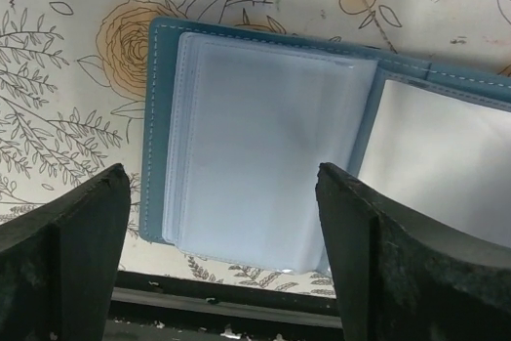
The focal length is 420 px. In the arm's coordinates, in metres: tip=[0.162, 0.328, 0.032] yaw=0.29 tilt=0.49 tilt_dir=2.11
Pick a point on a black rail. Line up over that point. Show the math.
Black rail: at (227, 313)
Where the gripper would land: (228, 154)
Offset right in the image ≈ -0.005 m
Offset up in the image ≈ -0.103 m
Image right, in the arm's axes = (cos(yaw), sin(yaw)) = (cos(0.29), sin(0.29)) = (0.958, 0.286)
Image up, in the arm's axes = (-sin(yaw), cos(yaw)) = (-0.286, 0.958)
Move = offset right × image right + offset up × image up = -0.005 × (0.958, 0.286) + (-0.103) × (-0.286, 0.958) = (0.025, -0.100) m
Target = tip + move = (0.162, 0.328) + (0.025, -0.100) = (0.187, 0.228) m
Length of the move = √(0.025² + (-0.100)²) = 0.103 m
Lined up before moving (within 0.02 m)? 0.103 ≥ 0.02, so no
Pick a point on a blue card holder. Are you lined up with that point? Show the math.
Blue card holder: at (156, 126)
Where the gripper would land: (228, 154)
Offset right in the image ≈ -0.030 m
Offset up in the image ≈ 0.008 m
Image right, in the arm's axes = (cos(yaw), sin(yaw)) = (cos(0.29), sin(0.29)) = (0.958, 0.286)
Image up, in the arm's axes = (-sin(yaw), cos(yaw)) = (-0.286, 0.958)
Move = offset right × image right + offset up × image up = -0.030 × (0.958, 0.286) + 0.008 × (-0.286, 0.958) = (-0.031, -0.001) m
Target = tip + move = (0.162, 0.328) + (-0.031, -0.001) = (0.131, 0.327) m
Length of the move = √((-0.031)² + (-0.001)²) = 0.031 m
Lined up (within 0.02 m)? 0.031 ≥ 0.02, so no
